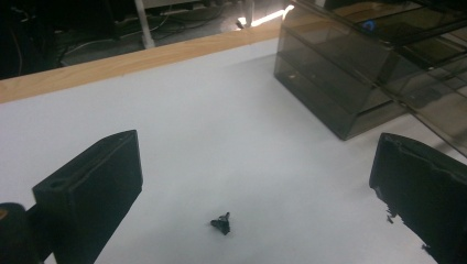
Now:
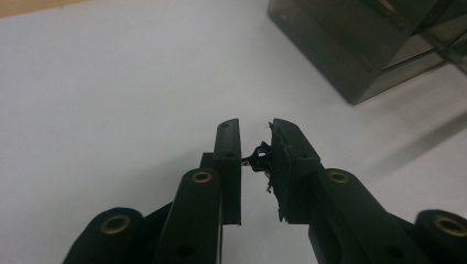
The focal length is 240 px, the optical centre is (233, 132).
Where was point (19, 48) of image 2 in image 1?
[93, 104]
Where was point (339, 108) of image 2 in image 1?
[332, 143]
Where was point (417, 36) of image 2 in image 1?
[378, 90]
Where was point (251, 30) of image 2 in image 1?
[261, 87]
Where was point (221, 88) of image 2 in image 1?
[239, 130]
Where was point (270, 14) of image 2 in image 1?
[276, 75]
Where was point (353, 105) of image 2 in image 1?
[343, 140]
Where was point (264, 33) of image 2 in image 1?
[272, 89]
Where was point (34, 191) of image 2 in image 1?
hidden
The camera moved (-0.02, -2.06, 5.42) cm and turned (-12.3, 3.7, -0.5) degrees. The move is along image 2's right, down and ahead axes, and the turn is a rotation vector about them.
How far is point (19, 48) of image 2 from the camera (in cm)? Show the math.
Same point in image 1: (93, 104)
Lens distortion: small
With the camera's turn undone = (93, 104) rotated by (12.3, -3.7, 0.5) degrees = (64, 46)
Parallax in x = 64 − 19 = 45 px
Pixels from centre = 64 − 233 = -169 px
Depth = (focal length × move right − pixels from centre × move ahead) ÷ parallax = (240 × (-0.02) − (-169) × 5.42) ÷ 45 = (-4.8 − (-915.98)) ÷ 45 = 911.18 ÷ 45 = 20.2 cm
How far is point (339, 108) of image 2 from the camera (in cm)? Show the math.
Same point in image 1: (332, 143)
Lens distortion: small
With the camera's turn undone = (332, 143) rotated by (12.3, -3.7, 0.5) degrees = (316, 92)
Parallax in x = 316 − 339 = -23 px
Pixels from centre = 316 − 233 = 83 px
Depth = (focal length × move right − pixels from centre × move ahead) ÷ parallax = (240 × (-0.02) − 83 × 5.42) ÷ (-23) = (-4.8 − 449.86) ÷ (-23) = -454.66 ÷ (-23) = 19.8 cm
